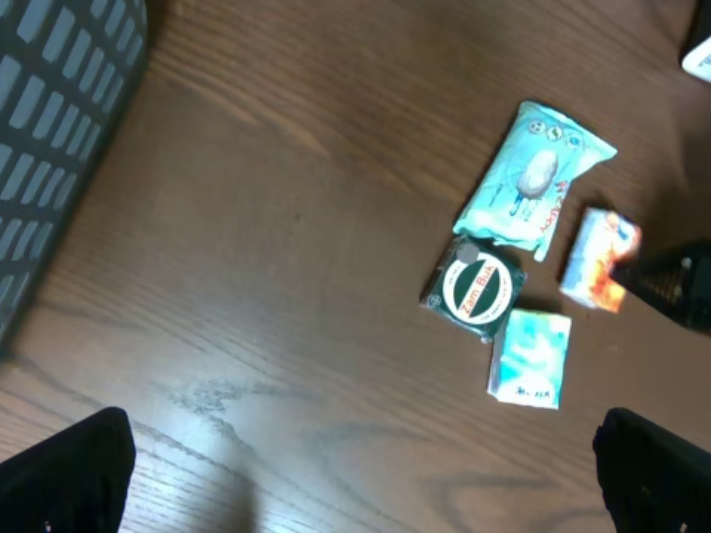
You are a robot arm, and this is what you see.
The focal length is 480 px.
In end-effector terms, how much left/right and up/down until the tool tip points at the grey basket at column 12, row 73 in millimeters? left: 156mm, up: 57mm
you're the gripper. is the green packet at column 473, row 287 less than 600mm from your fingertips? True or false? true
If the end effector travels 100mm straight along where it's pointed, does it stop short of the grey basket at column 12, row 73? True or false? true
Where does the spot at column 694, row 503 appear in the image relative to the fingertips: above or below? below
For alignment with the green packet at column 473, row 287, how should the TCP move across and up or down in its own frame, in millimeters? right: 88mm, down: 108mm
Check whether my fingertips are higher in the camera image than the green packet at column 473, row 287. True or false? false
